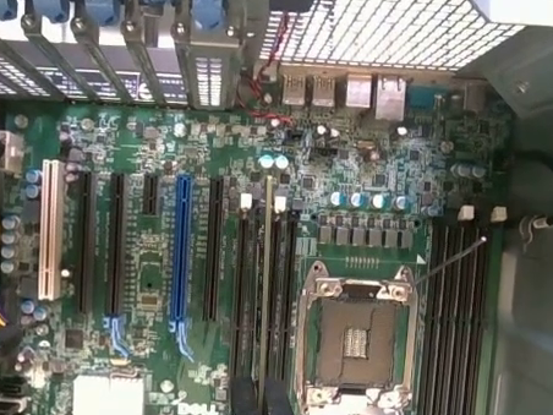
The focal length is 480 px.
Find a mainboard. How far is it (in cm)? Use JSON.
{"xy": [187, 251], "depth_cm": 30.5}
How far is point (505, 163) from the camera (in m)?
0.303
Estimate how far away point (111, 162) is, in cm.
30.2
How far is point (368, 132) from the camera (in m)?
0.303
